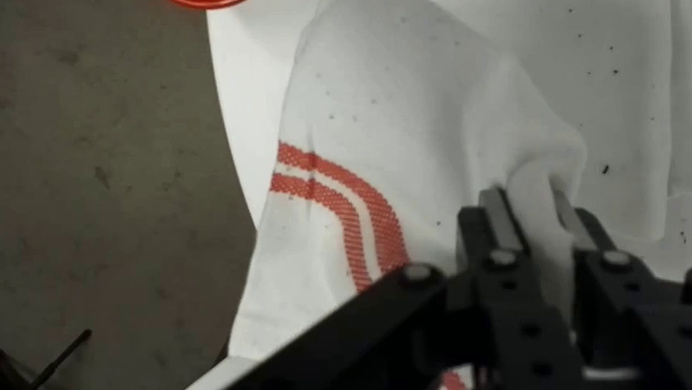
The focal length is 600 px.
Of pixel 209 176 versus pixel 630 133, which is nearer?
pixel 630 133

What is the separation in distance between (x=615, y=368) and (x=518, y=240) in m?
0.037

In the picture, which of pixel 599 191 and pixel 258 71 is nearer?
pixel 599 191

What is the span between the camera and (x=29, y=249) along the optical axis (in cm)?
155.9

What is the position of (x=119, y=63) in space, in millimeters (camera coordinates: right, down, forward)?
(-453, -266, 1259)

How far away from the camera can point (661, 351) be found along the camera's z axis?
92 mm

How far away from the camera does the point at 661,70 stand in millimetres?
280

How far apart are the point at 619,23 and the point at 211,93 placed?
1.009 metres

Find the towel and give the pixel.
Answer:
(386, 107)

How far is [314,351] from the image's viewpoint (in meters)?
0.100

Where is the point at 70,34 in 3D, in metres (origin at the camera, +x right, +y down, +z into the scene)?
(-0.557, -0.329, 1.279)

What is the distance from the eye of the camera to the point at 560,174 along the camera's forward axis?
15.3 cm

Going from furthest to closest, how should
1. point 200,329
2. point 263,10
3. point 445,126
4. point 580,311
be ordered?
1. point 200,329
2. point 263,10
3. point 445,126
4. point 580,311

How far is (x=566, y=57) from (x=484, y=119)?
15.6cm

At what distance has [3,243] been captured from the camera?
62.40 inches

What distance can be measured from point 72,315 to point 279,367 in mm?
1661

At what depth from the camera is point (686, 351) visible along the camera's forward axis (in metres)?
0.090

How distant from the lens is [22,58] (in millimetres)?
1349
